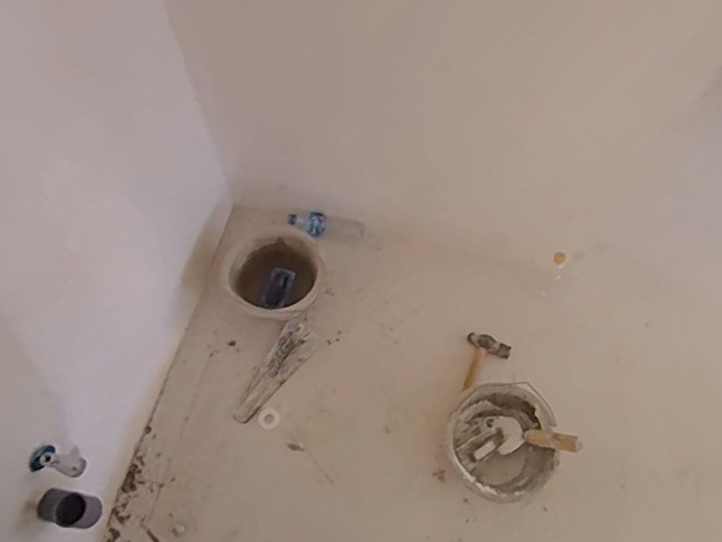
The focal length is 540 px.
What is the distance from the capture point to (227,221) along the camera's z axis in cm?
160.2

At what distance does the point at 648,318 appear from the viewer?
5.101ft

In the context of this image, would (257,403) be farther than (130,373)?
Yes

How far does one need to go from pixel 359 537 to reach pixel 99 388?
0.671m

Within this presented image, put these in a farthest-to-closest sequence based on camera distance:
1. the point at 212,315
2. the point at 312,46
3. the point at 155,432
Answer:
1. the point at 212,315
2. the point at 155,432
3. the point at 312,46

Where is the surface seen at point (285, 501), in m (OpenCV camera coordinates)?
(-0.180, 0.553, 1.282)

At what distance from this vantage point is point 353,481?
4.260 feet

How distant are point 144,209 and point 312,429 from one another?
670 millimetres

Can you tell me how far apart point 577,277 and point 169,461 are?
1.186m

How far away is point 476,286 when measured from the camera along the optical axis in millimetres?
1431

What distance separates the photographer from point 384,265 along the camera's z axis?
1.506 metres

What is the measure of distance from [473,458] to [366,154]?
73.1 centimetres

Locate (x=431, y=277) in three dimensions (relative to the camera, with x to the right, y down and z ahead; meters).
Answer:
(0.190, 0.019, 1.445)

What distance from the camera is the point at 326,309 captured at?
1482 mm

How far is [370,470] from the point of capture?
1307 mm

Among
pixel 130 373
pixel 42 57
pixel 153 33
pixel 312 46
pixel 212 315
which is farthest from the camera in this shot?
pixel 212 315

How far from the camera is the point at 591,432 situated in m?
1.352

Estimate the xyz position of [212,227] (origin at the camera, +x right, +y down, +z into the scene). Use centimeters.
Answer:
(-42.6, -12.2, 156.9)

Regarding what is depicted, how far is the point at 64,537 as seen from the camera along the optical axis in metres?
1.194

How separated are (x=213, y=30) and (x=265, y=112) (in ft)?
0.693

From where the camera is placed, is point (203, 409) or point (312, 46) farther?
point (203, 409)

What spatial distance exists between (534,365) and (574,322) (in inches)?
7.39

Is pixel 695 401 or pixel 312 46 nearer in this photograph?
pixel 312 46
